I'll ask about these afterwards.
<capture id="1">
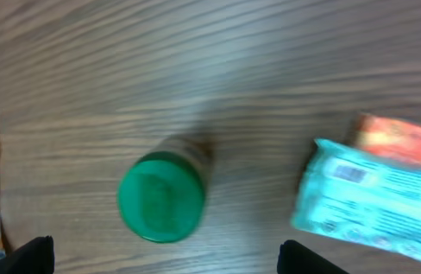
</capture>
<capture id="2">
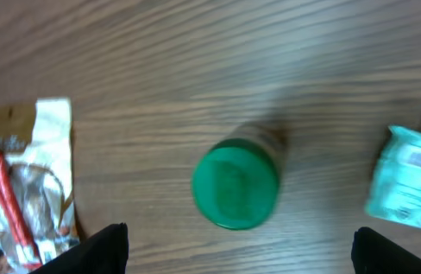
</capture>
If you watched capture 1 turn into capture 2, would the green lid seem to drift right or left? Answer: Right.
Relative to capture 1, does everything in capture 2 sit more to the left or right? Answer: Right.
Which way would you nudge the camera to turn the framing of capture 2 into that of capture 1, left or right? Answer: Right.
